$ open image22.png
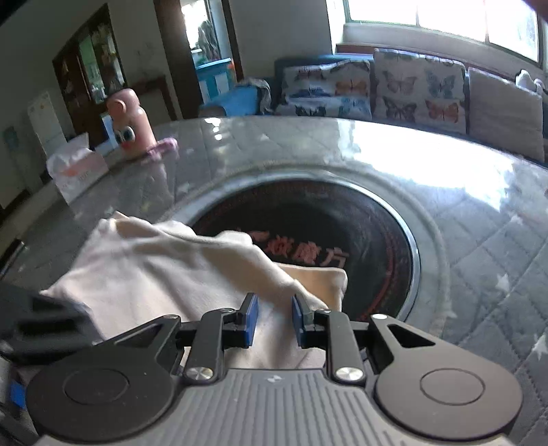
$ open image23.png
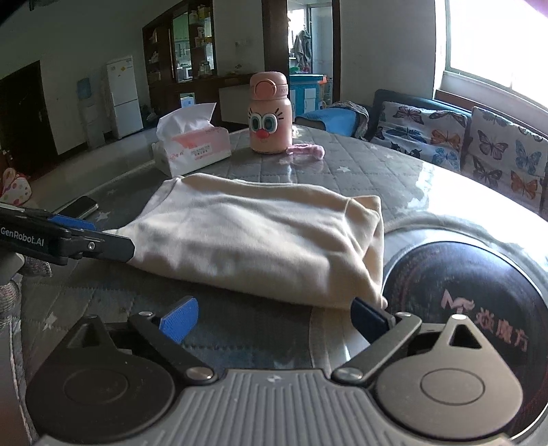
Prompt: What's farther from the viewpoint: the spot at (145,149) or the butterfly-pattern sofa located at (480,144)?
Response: spot at (145,149)

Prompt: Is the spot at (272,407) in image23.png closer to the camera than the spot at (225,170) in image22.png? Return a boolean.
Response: true

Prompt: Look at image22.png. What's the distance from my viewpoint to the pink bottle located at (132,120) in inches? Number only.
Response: 16.6

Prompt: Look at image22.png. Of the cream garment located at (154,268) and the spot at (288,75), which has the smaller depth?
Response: cream garment located at (154,268)

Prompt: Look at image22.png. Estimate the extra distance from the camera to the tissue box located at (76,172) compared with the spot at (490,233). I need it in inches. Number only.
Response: 7.6

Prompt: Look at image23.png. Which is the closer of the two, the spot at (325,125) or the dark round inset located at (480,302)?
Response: dark round inset located at (480,302)

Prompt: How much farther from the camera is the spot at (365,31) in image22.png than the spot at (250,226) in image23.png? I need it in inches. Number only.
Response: 54.3

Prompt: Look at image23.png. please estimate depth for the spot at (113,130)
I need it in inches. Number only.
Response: 137.0

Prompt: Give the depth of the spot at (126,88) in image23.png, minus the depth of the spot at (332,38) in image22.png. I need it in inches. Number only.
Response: 68.2

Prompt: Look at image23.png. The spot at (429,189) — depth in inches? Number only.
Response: 13.6

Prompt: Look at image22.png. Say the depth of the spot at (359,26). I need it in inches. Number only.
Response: 63.1

